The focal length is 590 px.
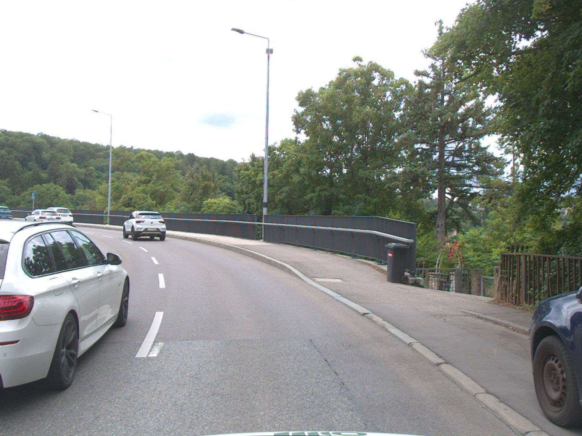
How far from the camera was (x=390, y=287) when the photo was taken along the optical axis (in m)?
13.3

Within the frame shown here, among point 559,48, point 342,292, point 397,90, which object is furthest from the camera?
point 397,90

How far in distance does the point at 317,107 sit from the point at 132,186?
137 ft

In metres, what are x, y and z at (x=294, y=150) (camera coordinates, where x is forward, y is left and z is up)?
(32.03, -0.20, 3.50)

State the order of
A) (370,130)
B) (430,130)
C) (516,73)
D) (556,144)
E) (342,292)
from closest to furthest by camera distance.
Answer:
1. (556,144)
2. (516,73)
3. (342,292)
4. (430,130)
5. (370,130)

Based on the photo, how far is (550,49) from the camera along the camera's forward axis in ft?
23.1

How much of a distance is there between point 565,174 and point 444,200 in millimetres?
17163

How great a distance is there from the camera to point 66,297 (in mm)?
5276

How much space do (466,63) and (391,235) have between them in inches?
241

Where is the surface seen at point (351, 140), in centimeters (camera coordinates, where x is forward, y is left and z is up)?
(2930, -300, 369)

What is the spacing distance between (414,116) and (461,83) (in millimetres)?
16081

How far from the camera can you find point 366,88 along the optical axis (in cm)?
2954

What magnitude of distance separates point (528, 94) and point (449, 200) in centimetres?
1944

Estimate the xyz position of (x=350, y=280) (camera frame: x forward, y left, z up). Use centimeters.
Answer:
(1455, -146, -147)

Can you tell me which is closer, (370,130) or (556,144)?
(556,144)

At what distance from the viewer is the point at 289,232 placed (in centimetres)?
2650

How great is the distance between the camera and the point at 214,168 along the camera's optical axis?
48.9 meters

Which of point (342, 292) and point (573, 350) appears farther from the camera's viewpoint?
point (342, 292)

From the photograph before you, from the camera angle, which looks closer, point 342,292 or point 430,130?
point 342,292

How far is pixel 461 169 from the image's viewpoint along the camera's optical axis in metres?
27.9

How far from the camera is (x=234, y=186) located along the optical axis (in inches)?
1569

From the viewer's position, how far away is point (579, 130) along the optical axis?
23.8 ft

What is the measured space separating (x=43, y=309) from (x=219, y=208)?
1609 inches
